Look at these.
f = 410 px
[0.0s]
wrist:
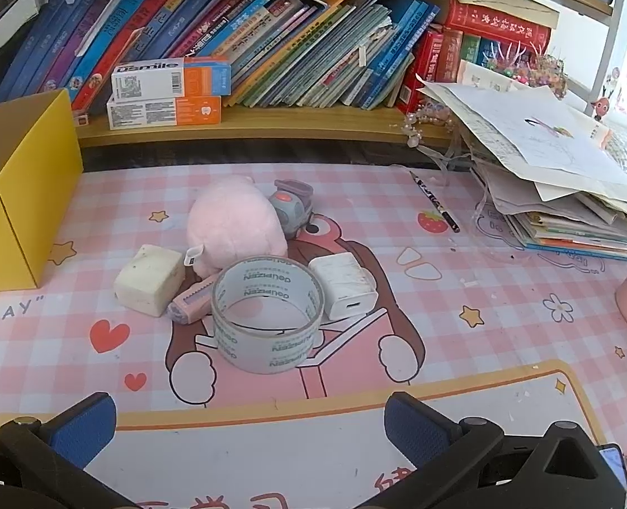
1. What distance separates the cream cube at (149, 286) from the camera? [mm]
roughly 305 mm
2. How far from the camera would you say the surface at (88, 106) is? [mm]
roughly 477 mm
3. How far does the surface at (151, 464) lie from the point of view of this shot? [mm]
roughly 228 mm
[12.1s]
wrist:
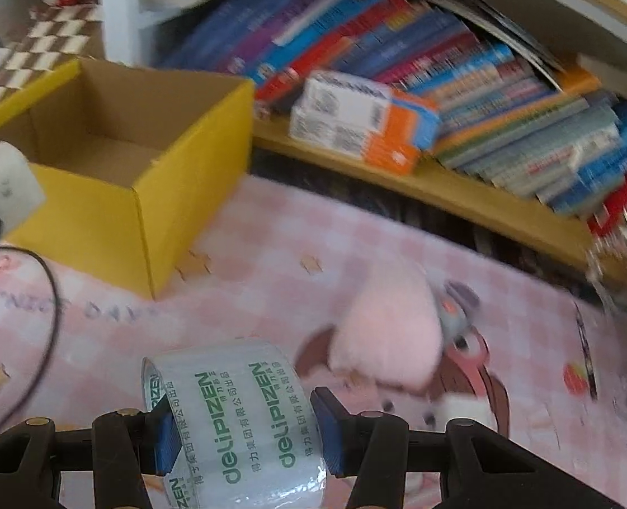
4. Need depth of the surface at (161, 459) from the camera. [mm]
roughly 86 mm
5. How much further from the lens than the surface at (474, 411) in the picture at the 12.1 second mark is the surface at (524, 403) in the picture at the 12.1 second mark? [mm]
roughly 44 mm
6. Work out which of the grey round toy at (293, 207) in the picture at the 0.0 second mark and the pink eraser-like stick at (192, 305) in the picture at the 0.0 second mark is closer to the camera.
the pink eraser-like stick
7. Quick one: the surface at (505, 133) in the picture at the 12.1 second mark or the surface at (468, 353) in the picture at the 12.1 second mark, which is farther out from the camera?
the surface at (505, 133) in the picture at the 12.1 second mark
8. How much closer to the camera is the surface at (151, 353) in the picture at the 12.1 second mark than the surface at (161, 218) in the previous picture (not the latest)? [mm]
115 mm
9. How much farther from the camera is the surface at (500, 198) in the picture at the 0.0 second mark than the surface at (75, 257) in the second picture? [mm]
120 mm
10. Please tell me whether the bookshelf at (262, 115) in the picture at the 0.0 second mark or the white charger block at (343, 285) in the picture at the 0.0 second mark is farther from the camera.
the bookshelf
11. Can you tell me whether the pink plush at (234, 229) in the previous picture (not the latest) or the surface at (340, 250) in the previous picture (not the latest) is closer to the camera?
the pink plush at (234, 229) in the previous picture (not the latest)
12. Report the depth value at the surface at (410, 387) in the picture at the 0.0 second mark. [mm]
roughly 305 mm
